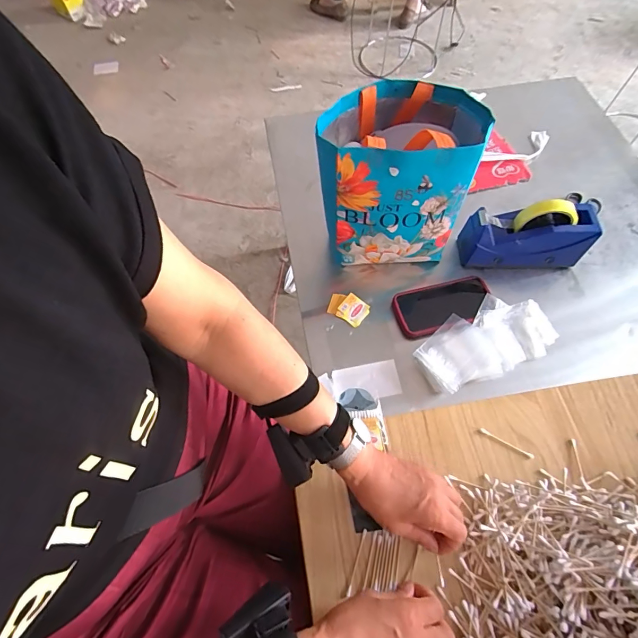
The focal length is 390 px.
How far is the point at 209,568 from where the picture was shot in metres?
0.46

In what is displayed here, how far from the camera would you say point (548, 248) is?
0.67 metres

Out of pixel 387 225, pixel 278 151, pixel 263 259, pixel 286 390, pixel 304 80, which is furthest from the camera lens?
pixel 304 80

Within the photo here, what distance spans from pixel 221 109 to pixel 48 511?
1799 mm

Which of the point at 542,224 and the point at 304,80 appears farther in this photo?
the point at 304,80

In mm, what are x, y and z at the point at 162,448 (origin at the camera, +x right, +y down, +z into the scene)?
(-146, 120, 359)

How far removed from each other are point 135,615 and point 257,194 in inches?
51.74

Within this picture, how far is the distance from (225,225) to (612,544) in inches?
52.37

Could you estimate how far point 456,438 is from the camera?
1.723 feet

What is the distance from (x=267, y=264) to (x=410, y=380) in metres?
0.83

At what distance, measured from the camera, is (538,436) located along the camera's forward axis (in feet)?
1.74

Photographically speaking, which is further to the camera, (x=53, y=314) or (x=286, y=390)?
(x=286, y=390)

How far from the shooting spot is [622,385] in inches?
22.41

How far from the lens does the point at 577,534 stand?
0.46 m

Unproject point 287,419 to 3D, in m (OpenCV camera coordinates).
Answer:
(-0.033, 0.105, 0.405)

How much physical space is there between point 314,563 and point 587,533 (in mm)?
325

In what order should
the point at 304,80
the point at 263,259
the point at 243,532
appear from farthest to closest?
the point at 304,80
the point at 263,259
the point at 243,532

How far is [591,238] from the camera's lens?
2.130 feet

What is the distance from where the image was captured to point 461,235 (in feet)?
2.34

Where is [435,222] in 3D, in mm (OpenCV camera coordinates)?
(188, -155, 623)

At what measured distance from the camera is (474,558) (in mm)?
450

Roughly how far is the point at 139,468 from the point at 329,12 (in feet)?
7.89

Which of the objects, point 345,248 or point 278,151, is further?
point 278,151
